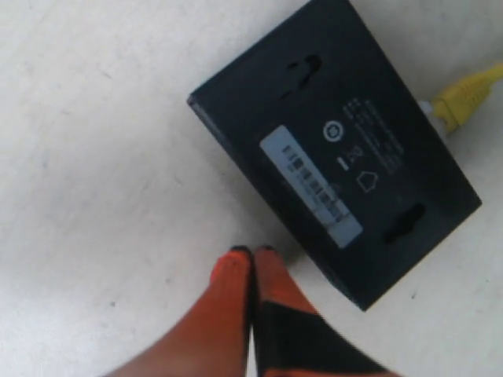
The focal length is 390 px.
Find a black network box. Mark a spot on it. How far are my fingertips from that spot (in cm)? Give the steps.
Where the fingertips would meet: pixel (255, 274), depth ≈ 12.0 cm
Black network box: pixel (311, 111), depth ≈ 10.2 cm
Ahead = object depth - fingertip depth = 10.2 - 12.0 = -1.8 cm
Right of the fingertips ≈ 1.5 cm
Down from the fingertips ≈ -4.8 cm
Straight-line distance = √(ahead² + right² + down²) = √((-1.8)² + 1.5² + (-4.8)²) = 5.3 cm
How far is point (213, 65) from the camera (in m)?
0.119
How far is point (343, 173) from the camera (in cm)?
10.5
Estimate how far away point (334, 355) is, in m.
0.066
